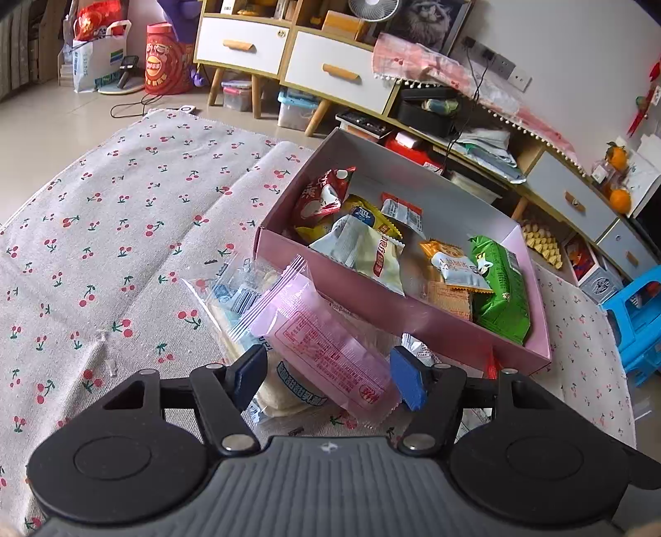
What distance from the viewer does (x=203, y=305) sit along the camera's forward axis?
0.586ft

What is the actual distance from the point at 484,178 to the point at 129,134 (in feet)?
3.45

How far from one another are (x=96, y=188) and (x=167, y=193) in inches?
3.13

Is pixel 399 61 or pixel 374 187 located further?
pixel 399 61

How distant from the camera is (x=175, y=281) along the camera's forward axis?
0.20 meters

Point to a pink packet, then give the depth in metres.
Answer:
[326, 347], 0.149 metres

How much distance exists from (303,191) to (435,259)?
0.13m

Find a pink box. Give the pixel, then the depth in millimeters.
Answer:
[372,308], 203 millimeters

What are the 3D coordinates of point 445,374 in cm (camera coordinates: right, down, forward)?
(3.9, 3.1, 9.4)

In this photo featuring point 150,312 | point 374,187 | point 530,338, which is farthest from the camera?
point 374,187

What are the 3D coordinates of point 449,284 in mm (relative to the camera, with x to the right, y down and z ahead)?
(95, 3, 228)

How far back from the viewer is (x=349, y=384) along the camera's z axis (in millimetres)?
154

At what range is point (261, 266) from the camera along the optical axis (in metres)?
0.19

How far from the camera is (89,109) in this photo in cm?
87.8

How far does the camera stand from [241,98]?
1.02 meters

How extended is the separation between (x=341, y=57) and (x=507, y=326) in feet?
3.09

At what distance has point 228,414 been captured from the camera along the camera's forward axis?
0.233 feet

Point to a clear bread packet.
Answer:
(248, 302)

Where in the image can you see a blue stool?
(636,318)

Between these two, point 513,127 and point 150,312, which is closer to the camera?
point 150,312

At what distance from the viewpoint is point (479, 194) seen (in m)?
1.03
